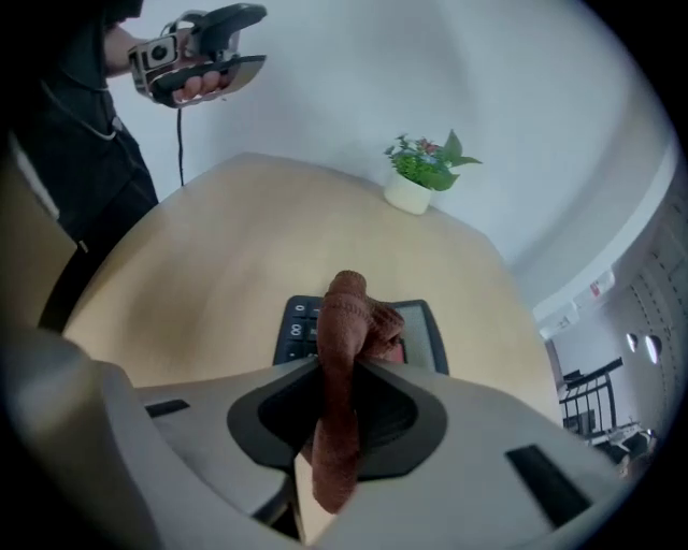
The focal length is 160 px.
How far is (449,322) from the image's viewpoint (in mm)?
220

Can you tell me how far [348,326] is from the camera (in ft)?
0.312

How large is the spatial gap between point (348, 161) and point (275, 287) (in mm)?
459

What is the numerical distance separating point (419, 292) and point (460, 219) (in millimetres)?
532

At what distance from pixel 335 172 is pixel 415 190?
24.1cm

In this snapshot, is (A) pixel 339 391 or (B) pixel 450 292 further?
(B) pixel 450 292

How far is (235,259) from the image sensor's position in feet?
0.586

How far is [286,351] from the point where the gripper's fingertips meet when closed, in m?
0.040

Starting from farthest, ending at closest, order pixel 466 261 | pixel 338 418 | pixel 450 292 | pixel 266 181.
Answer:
pixel 466 261 → pixel 266 181 → pixel 450 292 → pixel 338 418

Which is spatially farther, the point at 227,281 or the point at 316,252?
the point at 316,252

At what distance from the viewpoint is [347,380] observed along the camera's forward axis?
0.086 m

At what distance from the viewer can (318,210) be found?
0.957 ft

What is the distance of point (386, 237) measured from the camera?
11.84 inches

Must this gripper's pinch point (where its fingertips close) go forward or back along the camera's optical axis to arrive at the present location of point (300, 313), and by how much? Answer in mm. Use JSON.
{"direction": "forward", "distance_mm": 35}

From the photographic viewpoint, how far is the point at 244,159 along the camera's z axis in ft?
1.188

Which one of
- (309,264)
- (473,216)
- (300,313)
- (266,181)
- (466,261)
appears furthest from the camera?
(473,216)

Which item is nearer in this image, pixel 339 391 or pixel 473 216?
pixel 339 391

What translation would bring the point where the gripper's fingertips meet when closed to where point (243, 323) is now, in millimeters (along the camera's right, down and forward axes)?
(-89, -5, 33)

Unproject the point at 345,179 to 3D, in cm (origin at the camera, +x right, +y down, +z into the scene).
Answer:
(0.9, -27.0, 42.2)

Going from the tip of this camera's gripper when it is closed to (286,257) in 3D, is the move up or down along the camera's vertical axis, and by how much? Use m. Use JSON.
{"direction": "up", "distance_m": 0.076}

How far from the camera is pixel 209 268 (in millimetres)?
160

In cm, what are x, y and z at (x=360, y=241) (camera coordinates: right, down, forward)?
(3.1, -5.7, 27.1)

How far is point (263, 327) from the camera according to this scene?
14.4 cm

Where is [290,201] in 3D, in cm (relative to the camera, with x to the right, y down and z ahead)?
(-9.8, -14.0, 28.5)

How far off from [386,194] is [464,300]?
31.8cm

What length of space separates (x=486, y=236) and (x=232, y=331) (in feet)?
2.928

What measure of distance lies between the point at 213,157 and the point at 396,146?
57.1 centimetres
